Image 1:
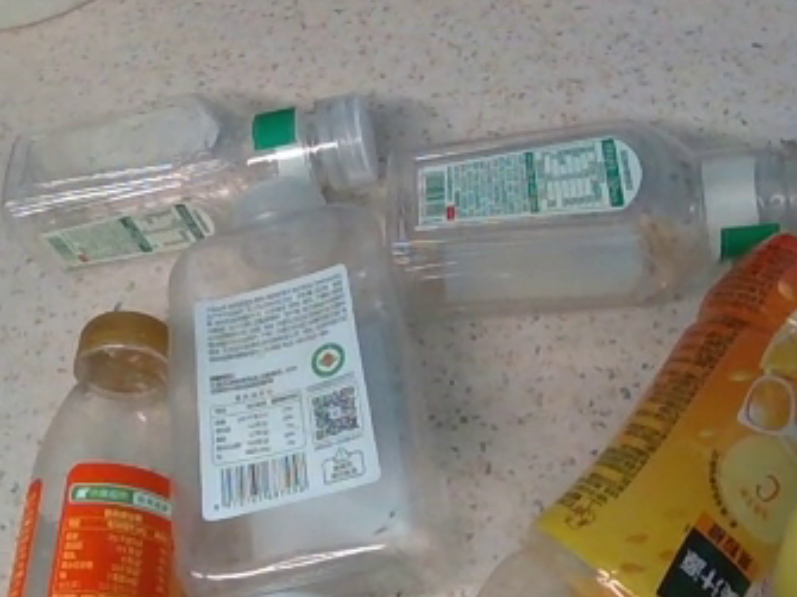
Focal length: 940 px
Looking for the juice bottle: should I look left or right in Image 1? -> right
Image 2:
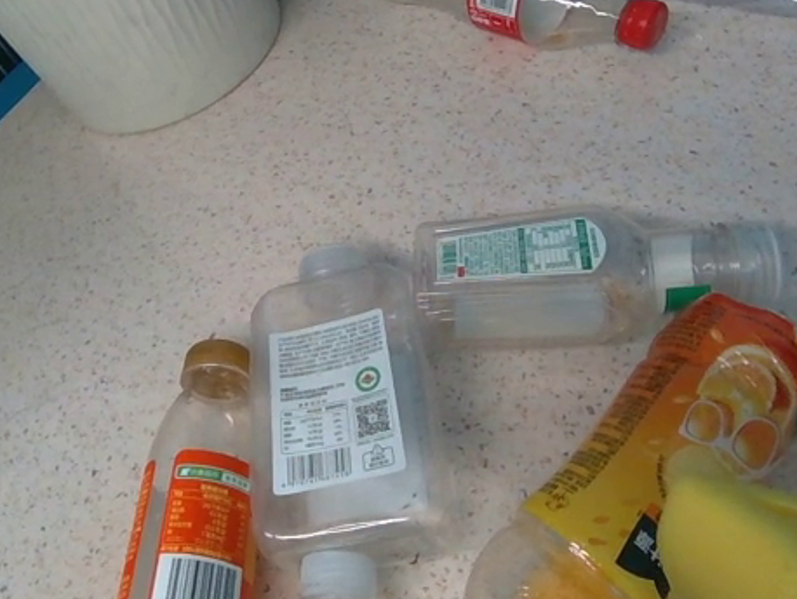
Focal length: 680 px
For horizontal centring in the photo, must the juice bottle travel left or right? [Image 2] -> right
